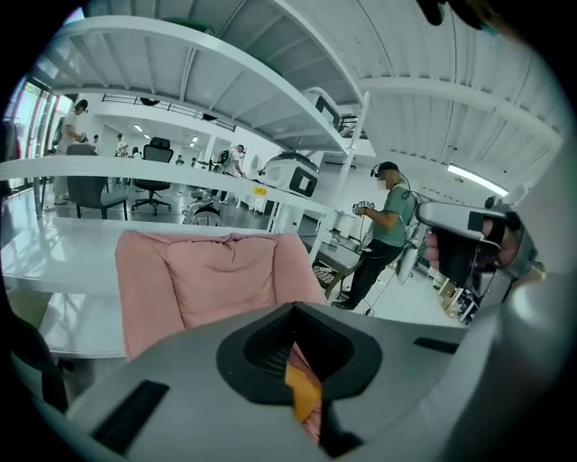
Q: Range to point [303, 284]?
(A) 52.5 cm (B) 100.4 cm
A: A
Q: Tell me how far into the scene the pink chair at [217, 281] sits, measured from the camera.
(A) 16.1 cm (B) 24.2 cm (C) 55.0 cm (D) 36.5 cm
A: D
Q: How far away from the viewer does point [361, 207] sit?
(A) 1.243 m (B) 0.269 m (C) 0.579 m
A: A
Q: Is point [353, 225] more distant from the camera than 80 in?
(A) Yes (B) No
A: A
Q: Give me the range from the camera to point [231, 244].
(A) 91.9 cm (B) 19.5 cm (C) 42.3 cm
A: C
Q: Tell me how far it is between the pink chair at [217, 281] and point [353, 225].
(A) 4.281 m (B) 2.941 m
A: A
